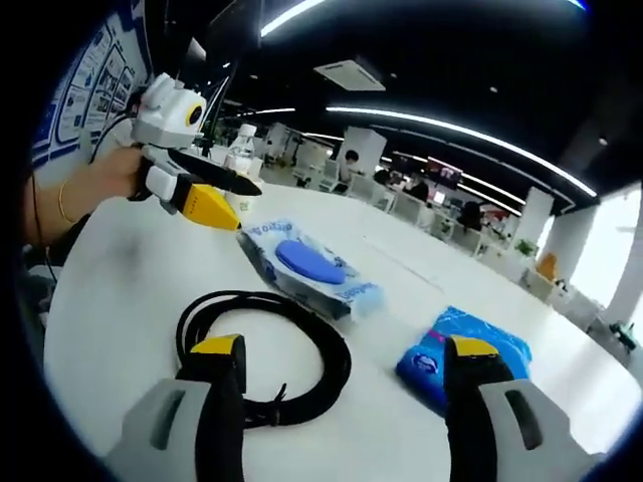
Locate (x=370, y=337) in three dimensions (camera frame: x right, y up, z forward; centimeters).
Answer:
(3.0, -9.9, 20.9)

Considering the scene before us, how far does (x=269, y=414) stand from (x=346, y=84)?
4.682 meters

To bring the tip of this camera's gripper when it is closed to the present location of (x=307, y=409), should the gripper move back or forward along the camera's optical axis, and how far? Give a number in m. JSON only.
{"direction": "back", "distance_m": 0.023}

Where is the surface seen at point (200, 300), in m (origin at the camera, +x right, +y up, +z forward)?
(-0.114, -0.046, 0.141)

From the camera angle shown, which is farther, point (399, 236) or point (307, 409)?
point (399, 236)

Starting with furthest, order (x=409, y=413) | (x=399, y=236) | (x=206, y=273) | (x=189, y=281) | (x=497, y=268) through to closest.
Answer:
(x=497, y=268) > (x=399, y=236) > (x=206, y=273) > (x=189, y=281) > (x=409, y=413)

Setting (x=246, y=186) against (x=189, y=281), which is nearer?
(x=189, y=281)

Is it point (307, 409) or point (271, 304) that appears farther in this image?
point (271, 304)

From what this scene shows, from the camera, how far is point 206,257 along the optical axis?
233 mm

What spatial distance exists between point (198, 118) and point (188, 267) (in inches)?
6.88

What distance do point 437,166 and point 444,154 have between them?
189.7 centimetres

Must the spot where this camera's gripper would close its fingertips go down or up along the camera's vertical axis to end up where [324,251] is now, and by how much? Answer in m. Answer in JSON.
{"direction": "up", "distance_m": 0.044}

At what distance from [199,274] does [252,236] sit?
0.366 ft

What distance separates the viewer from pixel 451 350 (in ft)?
0.287

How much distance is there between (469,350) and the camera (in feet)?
0.267

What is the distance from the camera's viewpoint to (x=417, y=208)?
8.741ft

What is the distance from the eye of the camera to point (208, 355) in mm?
73

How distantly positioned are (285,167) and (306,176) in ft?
2.627

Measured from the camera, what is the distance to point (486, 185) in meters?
4.415

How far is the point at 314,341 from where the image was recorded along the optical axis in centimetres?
17.8

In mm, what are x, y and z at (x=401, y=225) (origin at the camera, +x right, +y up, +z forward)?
(276, 88, 956)

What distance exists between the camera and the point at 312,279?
0.829 feet

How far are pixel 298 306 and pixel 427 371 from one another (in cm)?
13.4

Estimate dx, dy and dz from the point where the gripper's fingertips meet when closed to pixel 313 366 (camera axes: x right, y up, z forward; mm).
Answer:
(-34, -44, 26)

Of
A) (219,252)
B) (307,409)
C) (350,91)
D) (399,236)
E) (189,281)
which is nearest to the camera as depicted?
(307,409)

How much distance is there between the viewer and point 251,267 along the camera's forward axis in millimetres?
254

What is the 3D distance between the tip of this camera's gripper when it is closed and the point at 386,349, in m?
0.093
